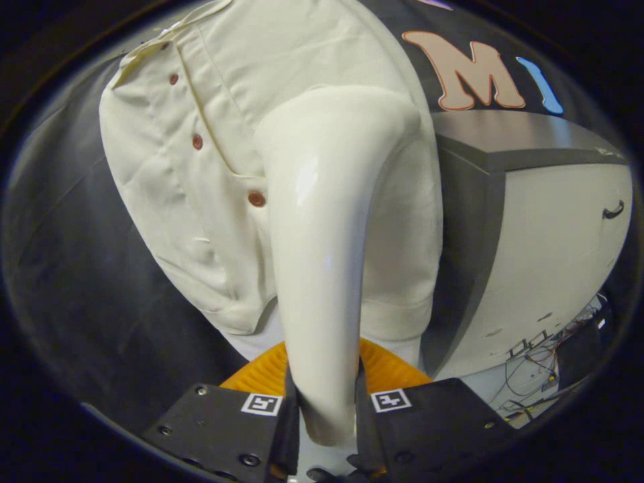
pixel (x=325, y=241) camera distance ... 7.3 cm
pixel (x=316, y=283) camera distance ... 7.4 cm
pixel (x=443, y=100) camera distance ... 30.6 cm
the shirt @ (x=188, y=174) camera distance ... 17.3 cm
